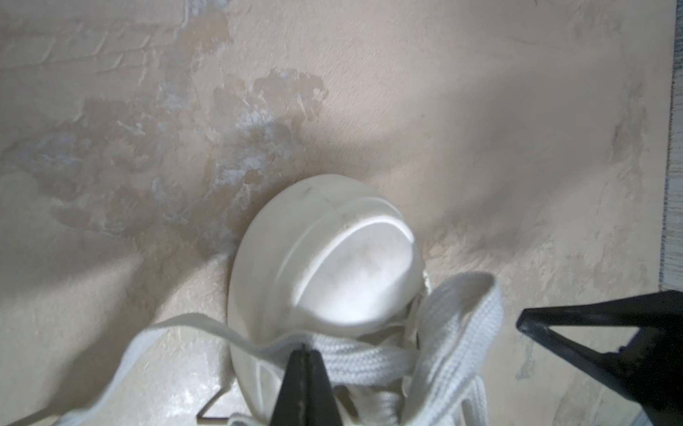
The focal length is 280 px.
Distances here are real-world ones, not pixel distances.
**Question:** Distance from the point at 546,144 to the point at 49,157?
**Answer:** Around 32.9 centimeters.

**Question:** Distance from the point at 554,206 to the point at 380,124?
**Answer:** Around 20.8 centimeters.

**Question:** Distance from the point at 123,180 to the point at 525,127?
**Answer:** Around 27.4 centimeters.

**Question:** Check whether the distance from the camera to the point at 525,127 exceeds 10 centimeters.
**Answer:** Yes

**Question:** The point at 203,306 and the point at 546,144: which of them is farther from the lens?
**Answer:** The point at 546,144 is further away.

